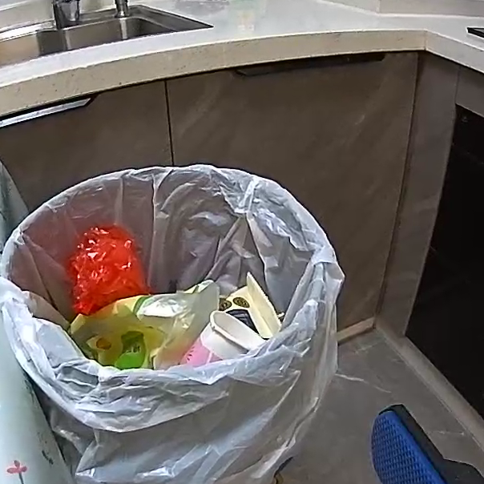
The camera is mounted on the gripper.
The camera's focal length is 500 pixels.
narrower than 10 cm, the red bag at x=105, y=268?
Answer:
yep
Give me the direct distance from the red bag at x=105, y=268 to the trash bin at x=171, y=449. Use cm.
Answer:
Estimated: 16.9 cm.
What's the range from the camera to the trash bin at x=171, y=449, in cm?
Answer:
It's about 30.4 cm away.
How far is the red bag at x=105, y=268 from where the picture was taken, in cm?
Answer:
Close to 41.3 cm.
